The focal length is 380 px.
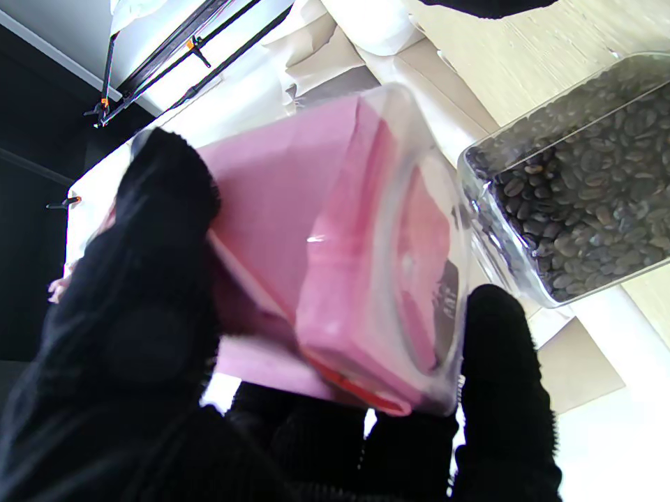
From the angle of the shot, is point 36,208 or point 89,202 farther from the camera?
point 36,208

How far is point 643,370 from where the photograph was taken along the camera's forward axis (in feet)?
1.518

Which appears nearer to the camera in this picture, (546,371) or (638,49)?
(638,49)

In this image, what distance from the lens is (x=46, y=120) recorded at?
2.711 metres

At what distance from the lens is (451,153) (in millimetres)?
676

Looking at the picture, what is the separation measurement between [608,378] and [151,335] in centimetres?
56.6

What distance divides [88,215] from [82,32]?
2108 mm

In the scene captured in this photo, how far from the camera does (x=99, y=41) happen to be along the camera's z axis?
2.604 m

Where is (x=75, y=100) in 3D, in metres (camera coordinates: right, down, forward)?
(-2.111, -1.228, 2.947)

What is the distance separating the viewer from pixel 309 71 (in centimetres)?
99.2

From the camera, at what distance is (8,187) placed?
2331 millimetres

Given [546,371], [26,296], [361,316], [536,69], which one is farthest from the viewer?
[26,296]

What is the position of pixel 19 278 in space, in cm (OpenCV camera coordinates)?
(-194.7, 16.9, 219.4)

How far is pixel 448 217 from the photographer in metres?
0.097

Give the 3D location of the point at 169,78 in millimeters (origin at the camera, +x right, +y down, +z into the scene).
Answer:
(-677, -706, 1521)

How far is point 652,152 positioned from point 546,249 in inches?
2.62

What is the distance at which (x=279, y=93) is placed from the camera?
1.008m

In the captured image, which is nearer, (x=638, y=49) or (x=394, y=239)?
(x=394, y=239)

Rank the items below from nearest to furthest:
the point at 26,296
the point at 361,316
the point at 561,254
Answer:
the point at 361,316 < the point at 561,254 < the point at 26,296

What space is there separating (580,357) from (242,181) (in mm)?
540

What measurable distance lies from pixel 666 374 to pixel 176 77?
5.517 feet

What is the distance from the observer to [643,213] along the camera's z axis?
0.203m

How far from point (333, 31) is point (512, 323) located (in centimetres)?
108.9
